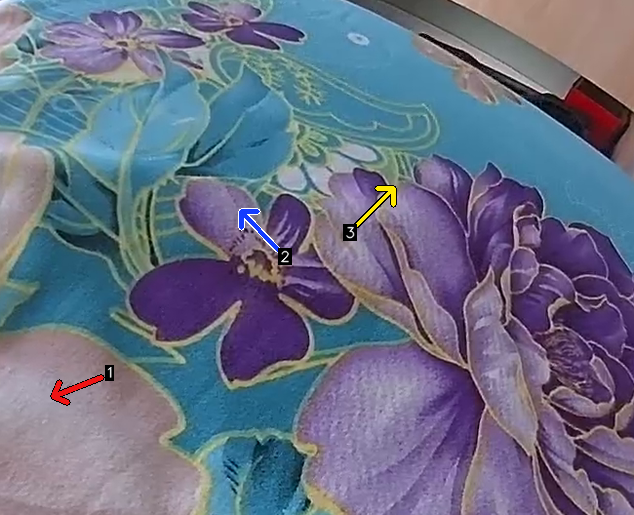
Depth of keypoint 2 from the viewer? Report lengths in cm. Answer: ~19.6 centimetres
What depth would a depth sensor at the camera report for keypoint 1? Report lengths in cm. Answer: ~13.7 centimetres
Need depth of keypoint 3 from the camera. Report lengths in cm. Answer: ~24.3 centimetres
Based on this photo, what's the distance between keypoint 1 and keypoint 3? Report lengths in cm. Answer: ~15.6 centimetres
